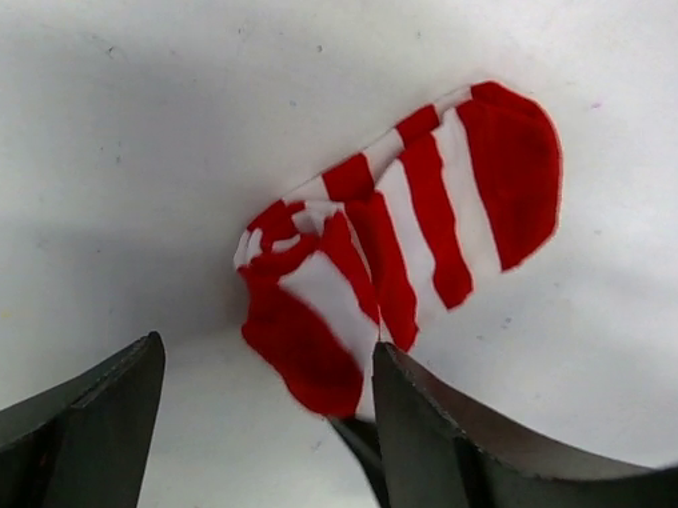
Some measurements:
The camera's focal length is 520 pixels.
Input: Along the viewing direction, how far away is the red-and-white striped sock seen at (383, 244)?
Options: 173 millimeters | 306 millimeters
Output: 173 millimeters
